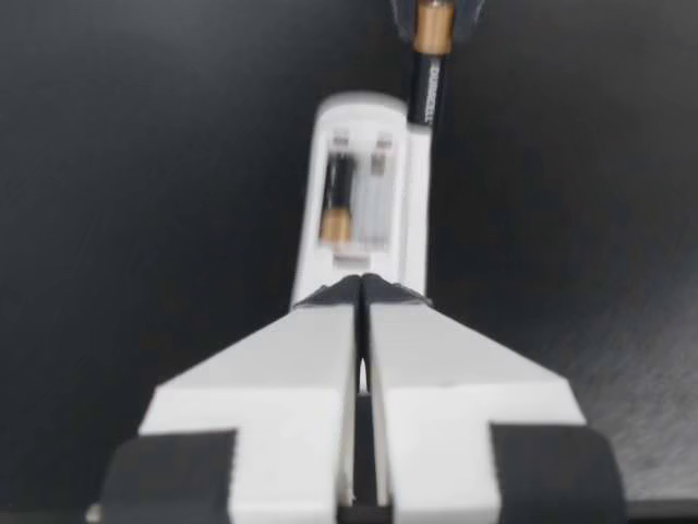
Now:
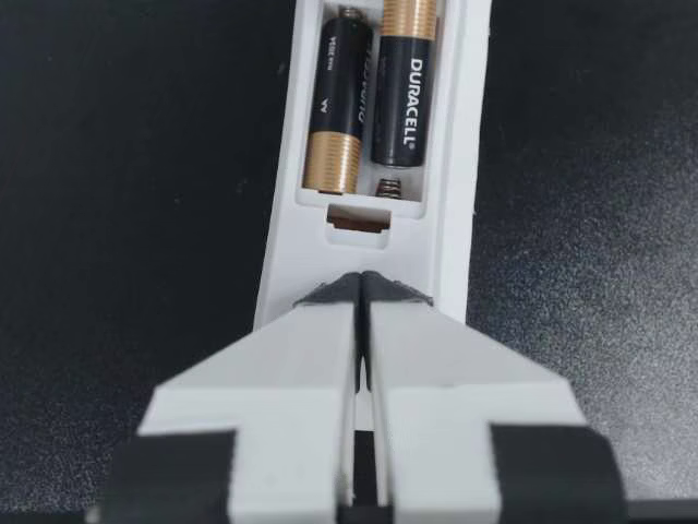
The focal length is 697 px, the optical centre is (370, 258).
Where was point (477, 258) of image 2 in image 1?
[430, 290]
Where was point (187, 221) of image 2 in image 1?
[244, 274]
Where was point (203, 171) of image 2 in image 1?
[254, 245]
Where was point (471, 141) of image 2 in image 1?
[421, 217]
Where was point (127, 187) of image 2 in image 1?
[206, 256]
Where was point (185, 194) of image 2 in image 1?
[243, 259]
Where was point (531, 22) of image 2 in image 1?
[456, 151]
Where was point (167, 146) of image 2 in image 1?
[232, 231]
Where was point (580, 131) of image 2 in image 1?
[492, 212]
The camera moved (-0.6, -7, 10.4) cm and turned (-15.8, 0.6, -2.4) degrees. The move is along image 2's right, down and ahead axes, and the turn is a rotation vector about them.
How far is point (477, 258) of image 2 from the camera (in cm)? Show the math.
Match in image 1: (430, 290)
Lens distortion: small
Corrected for the turn = (430, 290) rotated by (15.8, -0.6, 2.4) degrees = (427, 97)
Shift in y = 97 - 258 = -161 px
Pixels from centre = 97 - 258 = -161 px
Depth = (focal length * move down - pixels from centre * move ahead) / shift = (697 * (-7) - (-161) * 10.4) / (-161) = (-4879 - (-1674.4)) / (-161) = -3204.6 / (-161) = 19.9 cm
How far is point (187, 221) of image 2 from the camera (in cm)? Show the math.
Match in image 1: (244, 274)
Lens distortion: small
Corrected for the turn = (244, 274) rotated by (15.8, -0.6, 2.4) degrees = (236, 72)
Shift in y = 72 - 221 = -149 px
Pixels from centre = 72 - 258 = -186 px
Depth = (focal length * move down - pixels from centre * move ahead) / shift = (697 * (-7) - (-186) * 10.4) / (-149) = (-4879 - (-1934.4)) / (-149) = -2944.6 / (-149) = 19.8 cm
